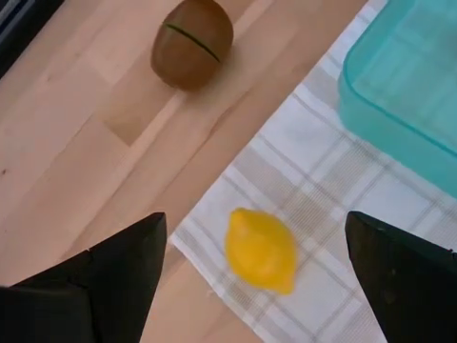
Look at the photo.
Q1. In gripper terms, how much left/right and up/down until the tool tip points at the lemon? Round it.
A1. 1 centimeter right; 5 centimeters down

Q2. teleop check: sideways distance from claw to the cloth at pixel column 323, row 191? Round it.
A2. 6 centimeters right

Q3. If I'm looking through this camera, how far away is the cloth? Round it.
A3. 21 centimeters

